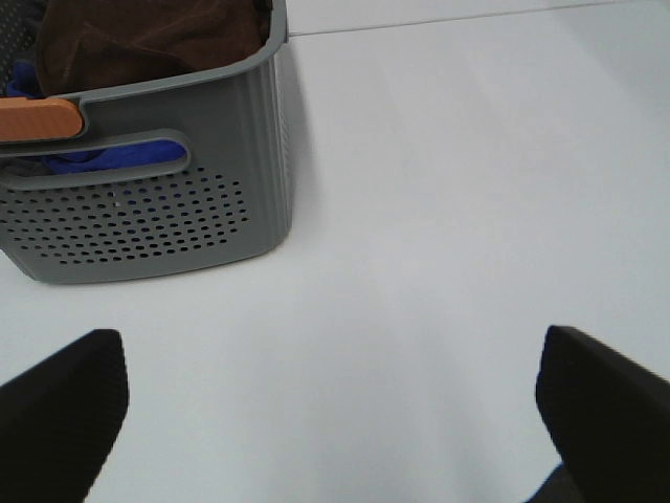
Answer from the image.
Looking down the gripper's axis, how far ahead of the tips is the blue cloth at pixel (115, 160)? Round it. 23 cm
Which direction and how far sideways to align the fingertips with the blue cloth at pixel (115, 160)? Round it. 14 cm left
